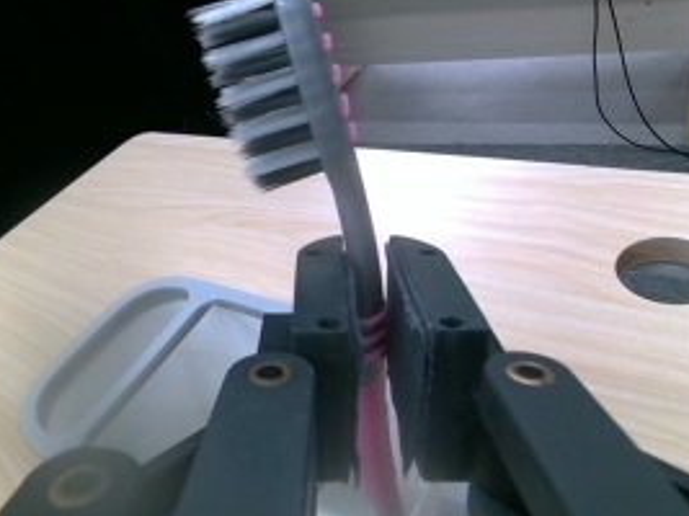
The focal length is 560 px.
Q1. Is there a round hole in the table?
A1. Yes, there is a round hole in the tabletop on the right.

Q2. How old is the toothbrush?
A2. The photo can't show how old the toothbrush is.

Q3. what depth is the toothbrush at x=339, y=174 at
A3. Depth: 8.9 cm.

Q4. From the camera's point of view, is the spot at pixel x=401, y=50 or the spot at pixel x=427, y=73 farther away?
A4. The spot at pixel x=427, y=73 is more distant.

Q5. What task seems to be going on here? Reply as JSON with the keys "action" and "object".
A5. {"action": "gripping", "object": "toothbrush"}

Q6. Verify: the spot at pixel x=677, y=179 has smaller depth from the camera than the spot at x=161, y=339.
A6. no

